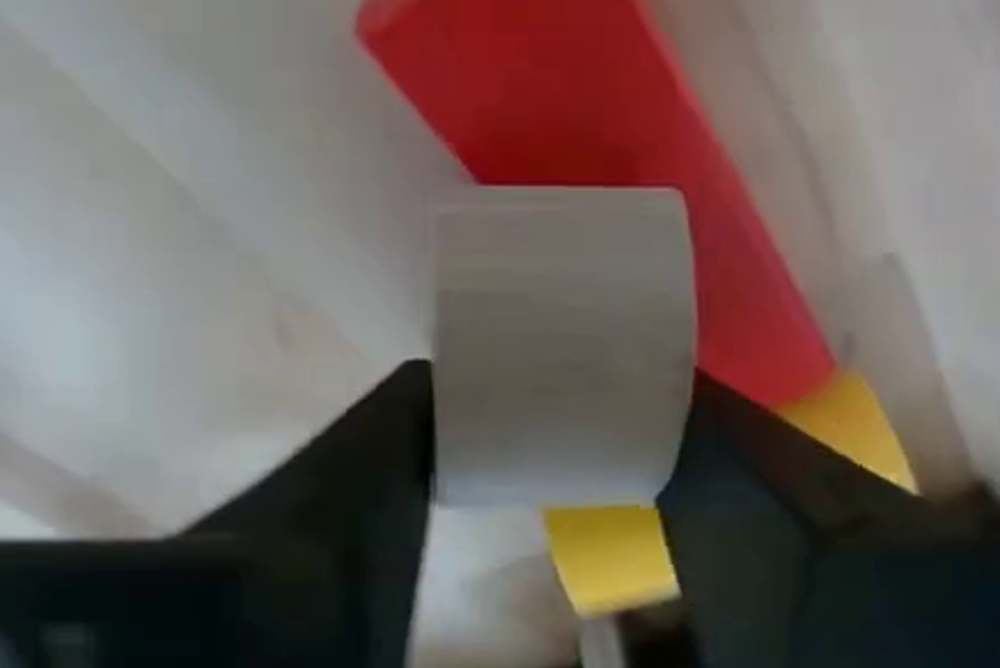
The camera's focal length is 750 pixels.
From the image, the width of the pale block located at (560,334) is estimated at 3.0 centimetres.
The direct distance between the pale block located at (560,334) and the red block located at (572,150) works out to 2.8 centimetres.
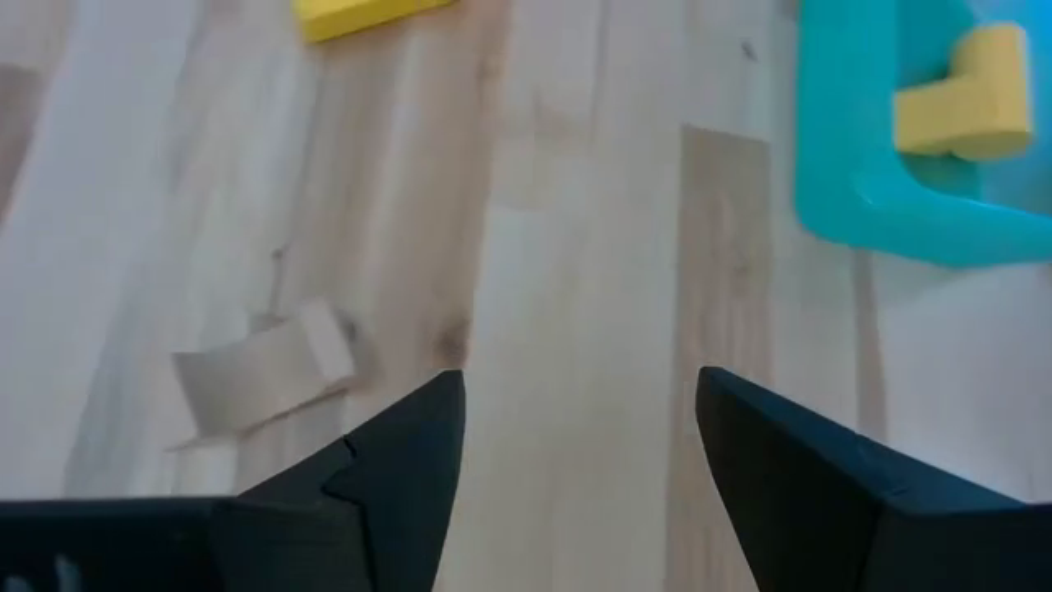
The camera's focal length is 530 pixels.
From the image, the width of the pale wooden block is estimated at 3.3 centimetres.
